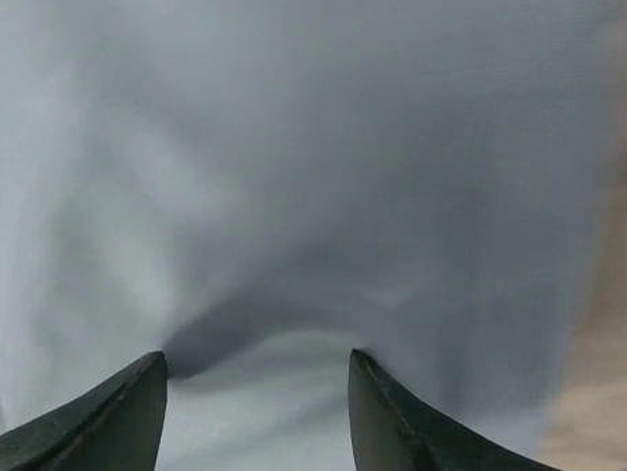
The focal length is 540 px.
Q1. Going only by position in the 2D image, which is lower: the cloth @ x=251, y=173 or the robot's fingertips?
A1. The robot's fingertips are lower in the 2D image.

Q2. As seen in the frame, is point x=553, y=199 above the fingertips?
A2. Yes.

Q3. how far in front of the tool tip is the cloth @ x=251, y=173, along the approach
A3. About 0.024 m, forward only.

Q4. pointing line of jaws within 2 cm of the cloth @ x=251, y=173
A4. no

